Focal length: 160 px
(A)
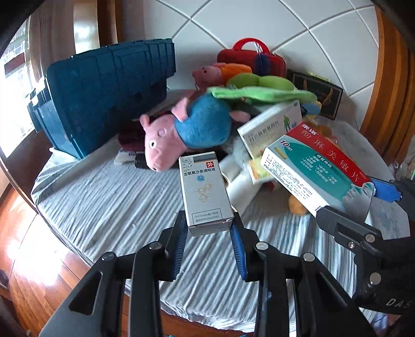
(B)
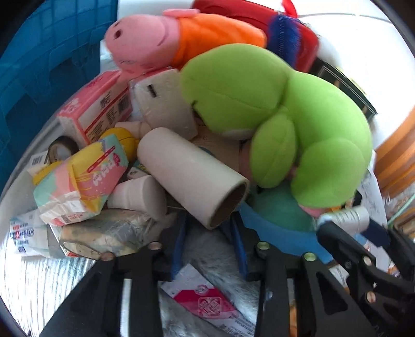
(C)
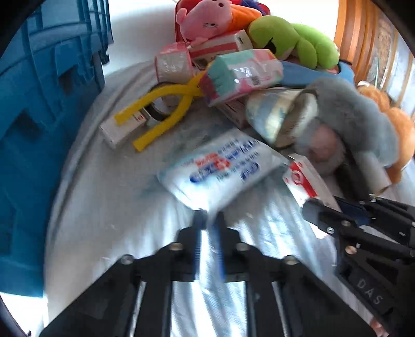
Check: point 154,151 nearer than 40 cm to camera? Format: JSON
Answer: {"estimate": true}
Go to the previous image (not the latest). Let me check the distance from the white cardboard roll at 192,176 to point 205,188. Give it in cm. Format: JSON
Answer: {"estimate_cm": 1.3}
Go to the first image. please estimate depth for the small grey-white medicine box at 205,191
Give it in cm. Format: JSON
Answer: {"estimate_cm": 11.1}
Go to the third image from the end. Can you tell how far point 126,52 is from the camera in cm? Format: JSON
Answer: {"estimate_cm": 31.3}
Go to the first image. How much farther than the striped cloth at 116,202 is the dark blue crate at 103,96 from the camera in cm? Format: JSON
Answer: {"estimate_cm": 4.9}
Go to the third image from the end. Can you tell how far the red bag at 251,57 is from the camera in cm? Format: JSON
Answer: {"estimate_cm": 45.3}
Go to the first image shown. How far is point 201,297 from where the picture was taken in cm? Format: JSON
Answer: {"estimate_cm": 15.9}
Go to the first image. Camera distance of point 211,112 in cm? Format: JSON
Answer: {"estimate_cm": 23.9}
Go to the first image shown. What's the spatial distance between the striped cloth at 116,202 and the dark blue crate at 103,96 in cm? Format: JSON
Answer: {"estimate_cm": 28.1}
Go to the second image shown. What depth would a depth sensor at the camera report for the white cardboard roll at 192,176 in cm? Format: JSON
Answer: {"estimate_cm": 10.6}
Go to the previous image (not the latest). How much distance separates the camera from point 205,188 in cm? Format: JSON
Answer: {"estimate_cm": 9.9}
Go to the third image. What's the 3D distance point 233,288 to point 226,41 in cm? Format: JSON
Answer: {"estimate_cm": 35.5}
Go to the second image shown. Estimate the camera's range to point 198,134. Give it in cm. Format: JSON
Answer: {"estimate_cm": 19.5}
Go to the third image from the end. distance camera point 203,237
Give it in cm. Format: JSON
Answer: {"estimate_cm": 22.2}
